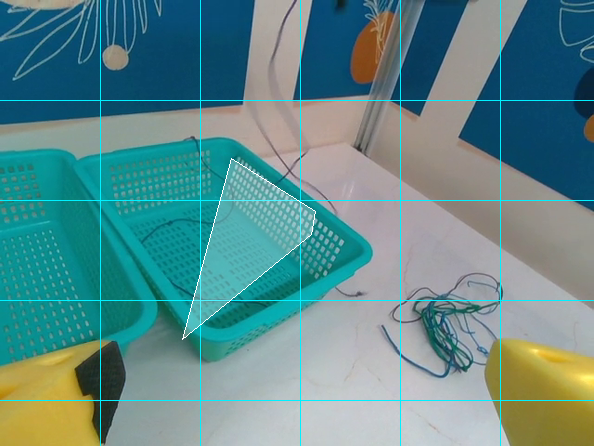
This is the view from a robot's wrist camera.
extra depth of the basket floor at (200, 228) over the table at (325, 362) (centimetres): 14
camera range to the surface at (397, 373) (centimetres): 46
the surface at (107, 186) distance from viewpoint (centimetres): 52
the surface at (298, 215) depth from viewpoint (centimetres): 55
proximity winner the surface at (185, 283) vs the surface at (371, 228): surface at (185, 283)
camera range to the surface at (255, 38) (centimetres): 64
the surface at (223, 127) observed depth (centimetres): 71
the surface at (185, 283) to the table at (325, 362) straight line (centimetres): 21
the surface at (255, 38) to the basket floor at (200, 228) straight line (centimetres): 35
